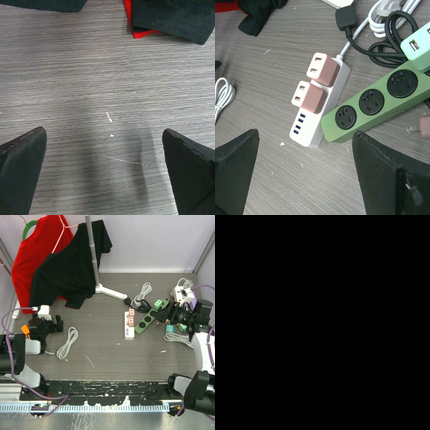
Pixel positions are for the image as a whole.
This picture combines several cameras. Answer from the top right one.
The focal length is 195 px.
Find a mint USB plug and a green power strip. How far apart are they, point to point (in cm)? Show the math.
Mint USB plug: at (429, 42), depth ≈ 17.9 cm
Green power strip: at (389, 96), depth ≈ 24.8 cm
Offset across the image ≈ 4.6 cm
Depth offset = 24.8 - 17.9 = 6.9 cm
Distance = √(offset across the image² + depth offset²) = √(4.6² + 6.9²) = 8.3 cm
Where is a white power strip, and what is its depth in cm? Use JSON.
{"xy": [309, 127], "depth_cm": 32.8}
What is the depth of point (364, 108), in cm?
26.6
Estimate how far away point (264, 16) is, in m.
0.499
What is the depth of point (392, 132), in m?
0.280
